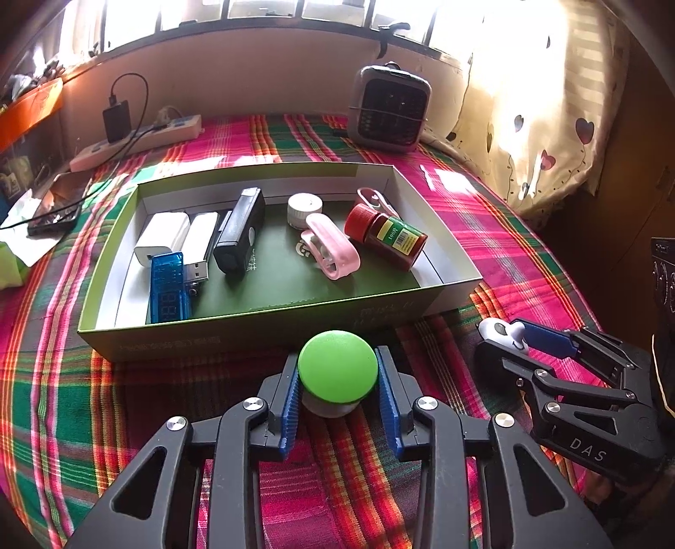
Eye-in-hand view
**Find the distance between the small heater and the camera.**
30.5 cm

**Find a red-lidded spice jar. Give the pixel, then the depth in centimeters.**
(386, 235), 17.2 cm

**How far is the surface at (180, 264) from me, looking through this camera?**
12.8 cm

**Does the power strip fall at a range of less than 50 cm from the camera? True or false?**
true

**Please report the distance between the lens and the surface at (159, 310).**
11.6 cm

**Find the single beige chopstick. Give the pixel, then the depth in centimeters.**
not in this picture

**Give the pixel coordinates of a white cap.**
(305, 209)

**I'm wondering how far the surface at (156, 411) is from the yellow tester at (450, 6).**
yellow tester not found

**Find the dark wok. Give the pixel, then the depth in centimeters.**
no dark wok in this image

